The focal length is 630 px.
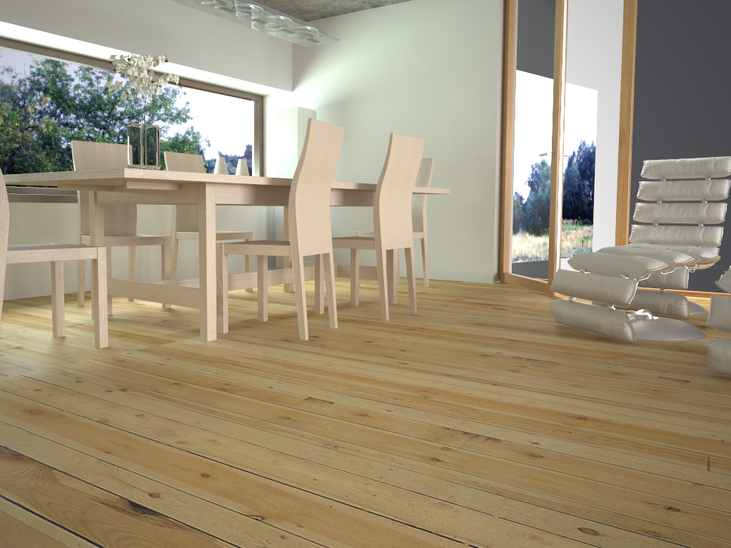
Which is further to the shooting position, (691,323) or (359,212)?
(359,212)

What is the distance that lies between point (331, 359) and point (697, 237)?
2728 millimetres

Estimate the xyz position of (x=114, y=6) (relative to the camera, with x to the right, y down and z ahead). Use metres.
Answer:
(-1.86, -1.84, 4.68)

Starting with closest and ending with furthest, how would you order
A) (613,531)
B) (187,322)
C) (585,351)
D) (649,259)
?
(613,531) → (585,351) → (649,259) → (187,322)

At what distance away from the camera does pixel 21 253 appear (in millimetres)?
2473

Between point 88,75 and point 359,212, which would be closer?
point 88,75

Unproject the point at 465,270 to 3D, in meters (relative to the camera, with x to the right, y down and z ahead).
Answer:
(0.85, 0.14, 5.42)

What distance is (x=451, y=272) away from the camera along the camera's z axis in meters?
5.49

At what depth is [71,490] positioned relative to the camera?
1355mm

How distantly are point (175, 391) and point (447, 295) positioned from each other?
270 centimetres

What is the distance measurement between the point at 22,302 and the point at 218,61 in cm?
267

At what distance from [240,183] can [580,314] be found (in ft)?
5.77

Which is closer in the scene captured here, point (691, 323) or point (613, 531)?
point (613, 531)

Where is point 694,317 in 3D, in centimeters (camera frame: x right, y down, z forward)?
(189, 36, 364)

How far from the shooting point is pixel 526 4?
4871mm

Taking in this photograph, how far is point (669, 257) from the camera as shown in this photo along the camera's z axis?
116 inches

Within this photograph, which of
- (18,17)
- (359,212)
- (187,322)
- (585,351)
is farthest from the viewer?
(359,212)

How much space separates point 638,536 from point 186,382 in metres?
1.53

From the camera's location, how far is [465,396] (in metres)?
2.07

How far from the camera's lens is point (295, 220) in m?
2.91

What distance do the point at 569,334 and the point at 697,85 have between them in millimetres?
2506

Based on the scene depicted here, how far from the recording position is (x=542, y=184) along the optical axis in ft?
15.2

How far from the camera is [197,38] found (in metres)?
5.34
